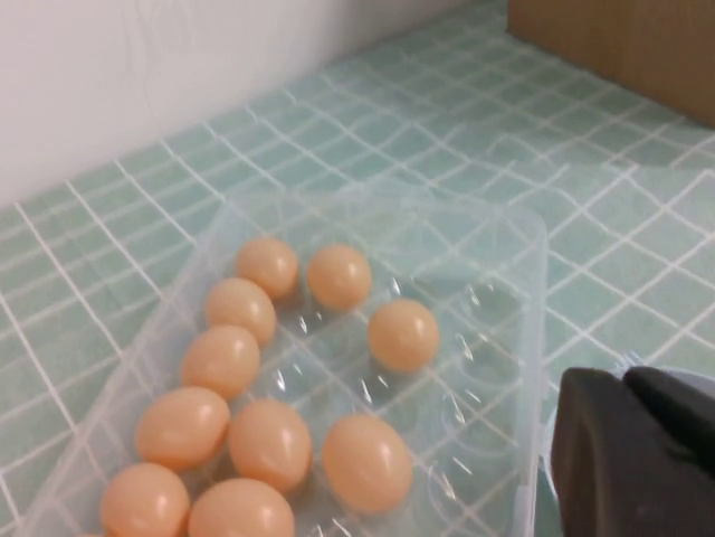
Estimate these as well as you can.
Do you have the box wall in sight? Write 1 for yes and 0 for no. 1
